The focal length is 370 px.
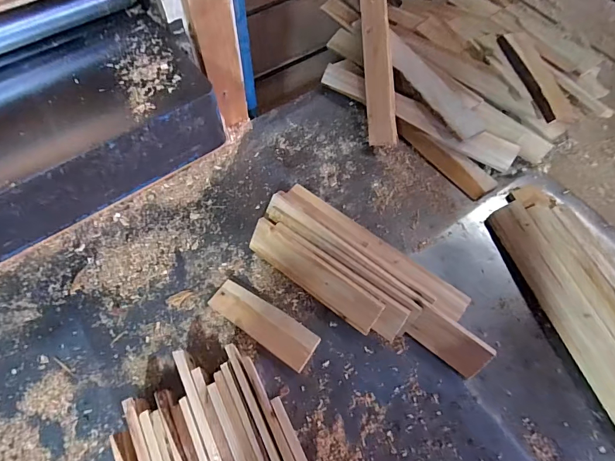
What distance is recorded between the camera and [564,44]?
2.935ft

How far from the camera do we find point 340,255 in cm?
67.1

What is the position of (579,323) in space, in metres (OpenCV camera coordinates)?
(0.471, 0.162, 0.650)

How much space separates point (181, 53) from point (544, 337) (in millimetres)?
802

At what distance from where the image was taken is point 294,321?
2.145ft

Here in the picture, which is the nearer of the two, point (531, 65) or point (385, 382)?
point (385, 382)

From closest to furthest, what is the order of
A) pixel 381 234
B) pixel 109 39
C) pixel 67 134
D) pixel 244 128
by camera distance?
1. pixel 67 134
2. pixel 109 39
3. pixel 381 234
4. pixel 244 128

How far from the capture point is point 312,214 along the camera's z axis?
71.1 centimetres

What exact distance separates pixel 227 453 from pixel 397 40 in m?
0.943

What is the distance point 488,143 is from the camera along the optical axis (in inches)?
32.25

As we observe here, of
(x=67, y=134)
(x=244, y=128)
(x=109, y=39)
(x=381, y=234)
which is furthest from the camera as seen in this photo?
(x=244, y=128)

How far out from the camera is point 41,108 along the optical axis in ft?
1.772

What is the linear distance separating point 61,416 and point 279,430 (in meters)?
0.356

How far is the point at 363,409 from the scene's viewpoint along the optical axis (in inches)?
23.80

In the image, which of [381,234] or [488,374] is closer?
[488,374]

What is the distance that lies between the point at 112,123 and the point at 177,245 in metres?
0.275

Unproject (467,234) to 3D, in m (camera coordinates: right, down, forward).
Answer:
(0.325, 0.008, 0.759)

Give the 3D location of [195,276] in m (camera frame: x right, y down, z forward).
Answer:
(-0.216, 0.088, 0.704)

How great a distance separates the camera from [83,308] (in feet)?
2.152

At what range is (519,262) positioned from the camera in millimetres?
720

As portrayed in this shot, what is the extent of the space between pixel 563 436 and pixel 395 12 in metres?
1.065

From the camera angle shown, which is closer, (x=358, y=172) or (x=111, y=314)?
(x=111, y=314)

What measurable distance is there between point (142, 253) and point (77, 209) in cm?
17.2
